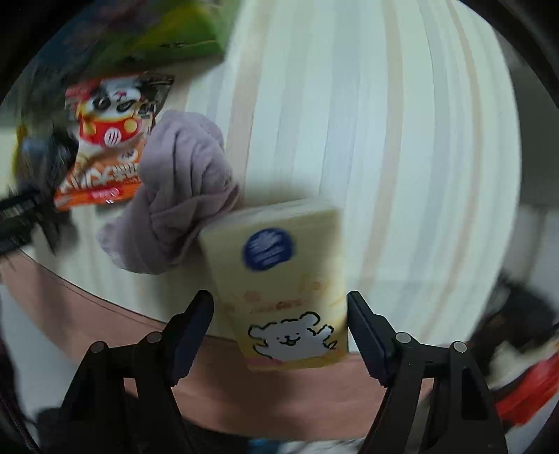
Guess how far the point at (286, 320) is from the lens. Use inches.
Depth: 3.6 inches.
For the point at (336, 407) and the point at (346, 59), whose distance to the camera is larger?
The point at (336, 407), it's more distant.
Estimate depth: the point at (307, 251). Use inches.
About 3.2 inches.
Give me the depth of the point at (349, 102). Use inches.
It's about 4.0 inches away.
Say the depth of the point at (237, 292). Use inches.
Roughly 3.5 inches from the viewpoint.
